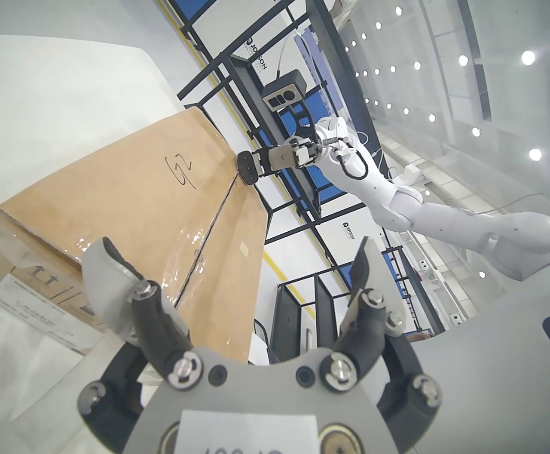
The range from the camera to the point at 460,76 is 135.3 in.
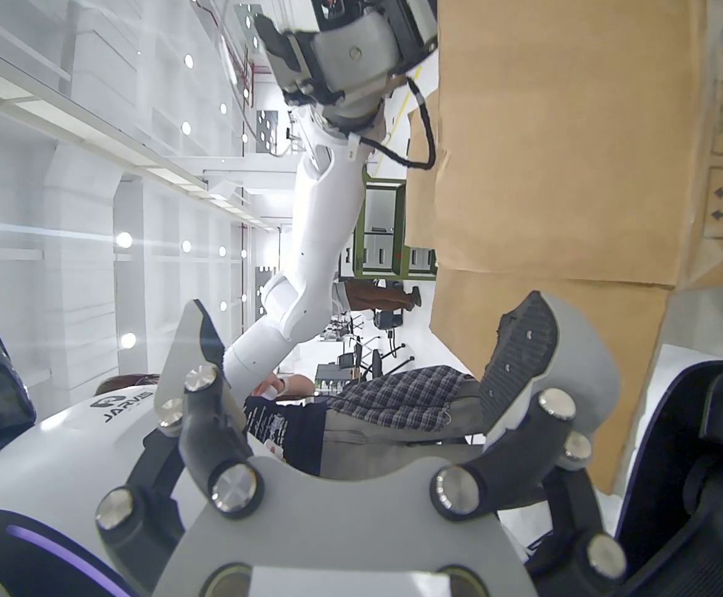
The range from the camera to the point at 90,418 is 11.9 in.
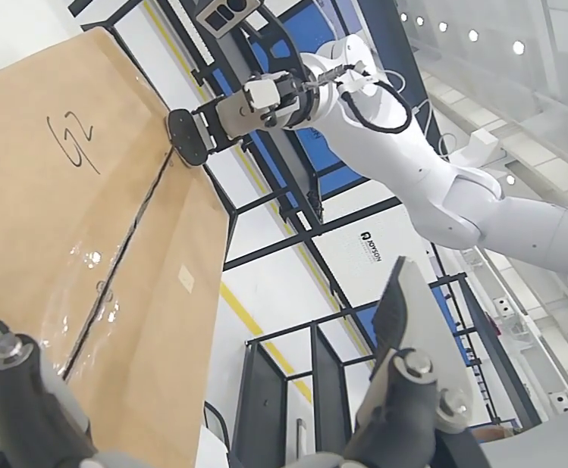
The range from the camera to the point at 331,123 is 18.1 in.
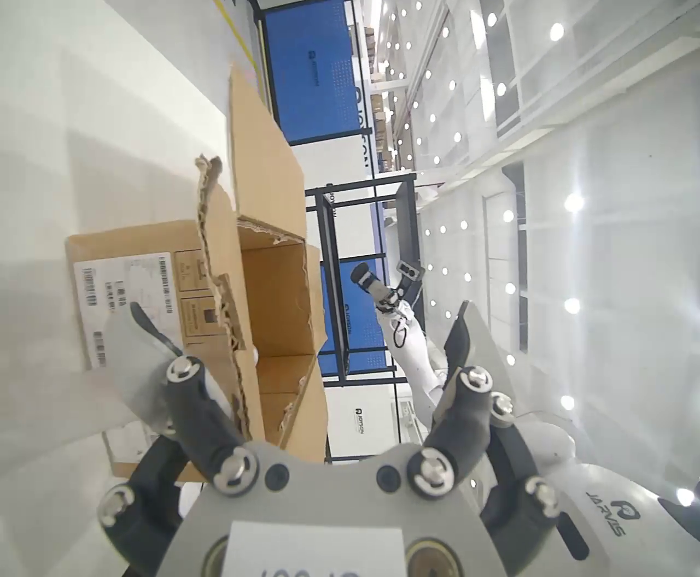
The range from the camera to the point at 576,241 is 161.8 in.
